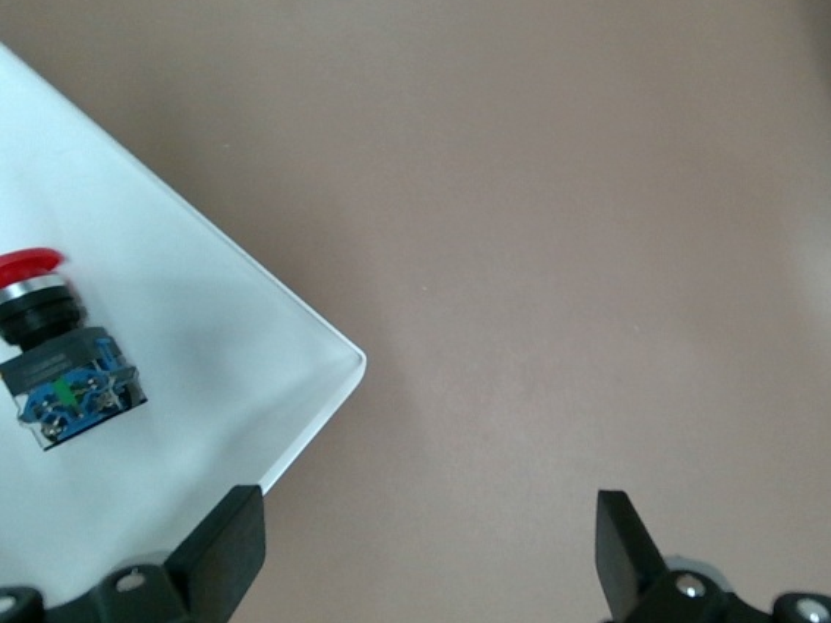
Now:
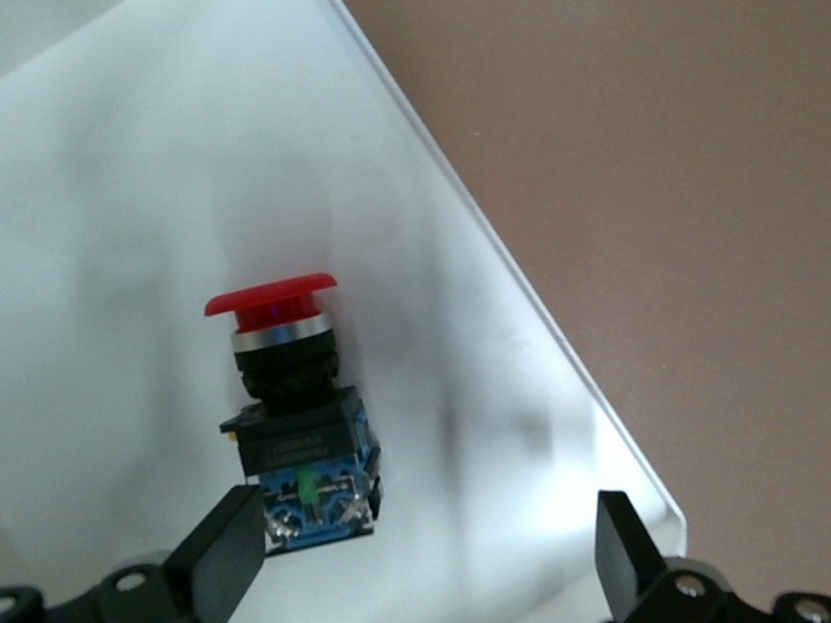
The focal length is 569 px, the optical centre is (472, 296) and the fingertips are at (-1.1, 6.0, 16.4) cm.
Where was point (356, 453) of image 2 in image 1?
[96, 361]
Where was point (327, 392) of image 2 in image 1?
[67, 326]
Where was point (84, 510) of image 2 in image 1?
out of view
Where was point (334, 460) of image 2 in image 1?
[78, 368]
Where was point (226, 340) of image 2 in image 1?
out of view
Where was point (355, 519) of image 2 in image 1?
[107, 407]
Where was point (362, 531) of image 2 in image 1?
[114, 413]
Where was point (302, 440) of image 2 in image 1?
[50, 360]
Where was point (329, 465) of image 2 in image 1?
[76, 374]
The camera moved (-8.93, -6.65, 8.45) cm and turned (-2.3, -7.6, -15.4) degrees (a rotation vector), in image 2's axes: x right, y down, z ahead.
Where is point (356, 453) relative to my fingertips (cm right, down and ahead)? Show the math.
Match in image 1: (96, 361)
Lens distortion: small
With the camera's turn undone = (96, 361) rotated by (2.3, 7.6, 15.4) degrees = (195, 249)
Disparity in y = 249 - 453 = -204 px
Pixels from centre = 249 - 296 = -47 px
Depth = (focal length * move down - pixels from centre * move ahead) / disparity = (569 * (-6.65) - (-47) * 8.45) / (-204) = (-3783.85 - (-397.15)) / (-204) = -3386.7 / (-204) = 16.6 cm
Right of the camera = (x - centre x) * depth / focal length = (356 - 472) * 16.6 / 569 = -3.4 cm
Down from the camera = (y - centre y) * depth / focal length = (453 - 296) * 16.6 / 569 = 4.6 cm
Offset = (right, down, depth) - fingertips = (-3.4, 4.6, 16.6) - (-1.1, 6.0, 16.4) = (-2.3, -1.4, 0.2) cm
Between the fingers? maybe
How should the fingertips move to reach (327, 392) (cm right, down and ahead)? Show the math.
Match in image 1: (67, 326)
Lens distortion: small
With the camera's turn undone = (67, 326) rotated by (2.3, 7.6, 15.4) degrees = (179, 211)
Disparity in y = 211 - 392 = -181 px
Pixels from centre = 211 - 296 = -85 px
Depth = (focal length * move down - pixels from centre * move ahead) / disparity = (569 * (-6.65) - (-85) * 8.45) / (-181) = (-3783.85 - (-718.25)) / (-181) = -3065.6 / (-181) = 16.9 cm
Right of the camera = (x - centre x) * depth / focal length = (327 - 472) * 16.9 / 569 = -4.3 cm
Down from the camera = (y - centre y) * depth / focal length = (392 - 296) * 16.9 / 569 = 2.9 cm
Offset = (right, down, depth) - fingertips = (-4.3, 2.9, 16.9) - (-1.1, 6.0, 16.4) = (-3.2, -3.1, 0.5) cm
Between the fingers? no
